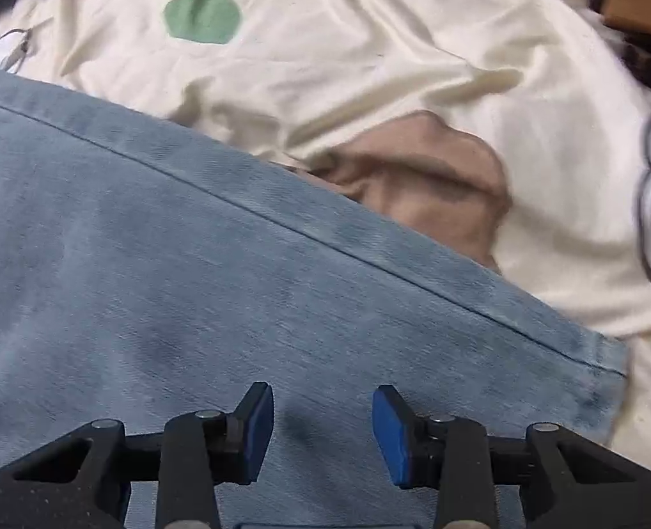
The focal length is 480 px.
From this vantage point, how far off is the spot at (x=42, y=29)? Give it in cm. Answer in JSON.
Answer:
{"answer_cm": 29.2}
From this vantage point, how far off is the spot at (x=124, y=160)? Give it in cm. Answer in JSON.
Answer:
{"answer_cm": 21.2}
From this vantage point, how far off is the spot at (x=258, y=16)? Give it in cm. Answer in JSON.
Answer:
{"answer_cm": 25.9}
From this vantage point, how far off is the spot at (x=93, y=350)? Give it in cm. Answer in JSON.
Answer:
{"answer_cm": 18.9}
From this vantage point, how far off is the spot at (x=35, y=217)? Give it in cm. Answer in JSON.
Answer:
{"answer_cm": 21.4}
